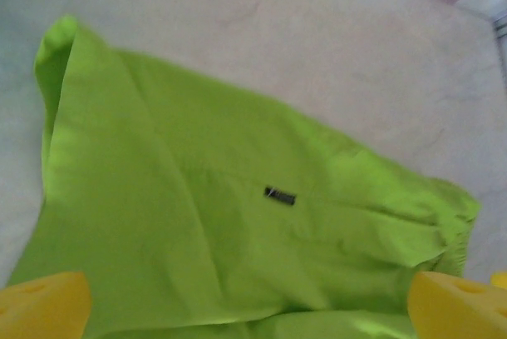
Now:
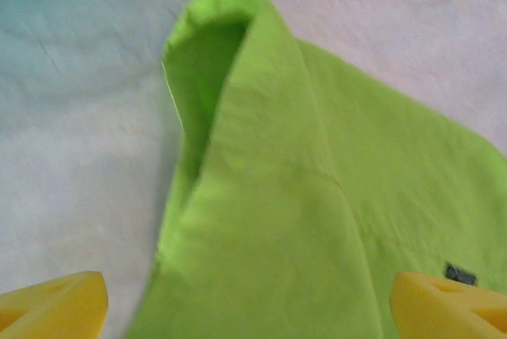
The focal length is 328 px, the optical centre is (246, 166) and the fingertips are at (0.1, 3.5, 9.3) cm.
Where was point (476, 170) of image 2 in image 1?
[281, 123]
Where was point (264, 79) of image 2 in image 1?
[89, 71]
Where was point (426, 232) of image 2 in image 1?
[244, 165]
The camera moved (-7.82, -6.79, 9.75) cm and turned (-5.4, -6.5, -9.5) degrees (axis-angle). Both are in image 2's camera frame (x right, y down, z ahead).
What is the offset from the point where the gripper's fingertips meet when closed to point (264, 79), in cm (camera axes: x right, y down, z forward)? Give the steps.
In image 1: (89, 71)
Lens distortion: small
With the camera's turn undone = (89, 71) rotated by (5.4, 6.5, 9.5) degrees = (148, 20)
Shift in x = 148 - 264 = -116 px
Pixels from centre = 148 - 246 = -98 px
Depth = (focal length * move right - pixels from centre * move ahead) / shift = (328 * (-7.82) - (-98) * 9.75) / (-116) = (-2564.96 - (-955.5)) / (-116) = -1609.46 / (-116) = 13.9 cm
Right of the camera = (x - centre x) * depth / focal length = (264 - 246) * 13.9 / 328 = 0.8 cm
Down from the camera = (y - centre y) * depth / focal length = (79 - 166) * 13.9 / 328 = -3.7 cm
From the fingertips = (right, down, depth) - fingertips = (0.8, -3.7, 13.9) - (0.1, 3.5, 9.3) = (0.7, -7.2, 4.6) cm
Is that point where the fingertips would close? no
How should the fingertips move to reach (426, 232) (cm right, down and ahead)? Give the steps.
In image 1: (244, 165)
Lens distortion: small
With the camera's turn undone = (244, 165) rotated by (5.4, 6.5, 9.5) degrees = (284, 137)
Shift in x = 284 - 426 = -142 px
Pixels from centre = 284 - 246 = 38 px
Depth = (focal length * move right - pixels from centre * move ahead) / shift = (328 * (-7.82) - 38 * 9.75) / (-142) = (-2564.96 - 370.5) / (-142) = -2935.46 / (-142) = 20.7 cm
Right of the camera ~ 11.6 cm
Down from the camera ~ 4.2 cm
From the fingertips = (right, down, depth) - fingertips = (11.6, 4.2, 20.7) - (0.1, 3.5, 9.3) = (11.5, 0.7, 11.4) cm
Is that point where the fingertips would close? no
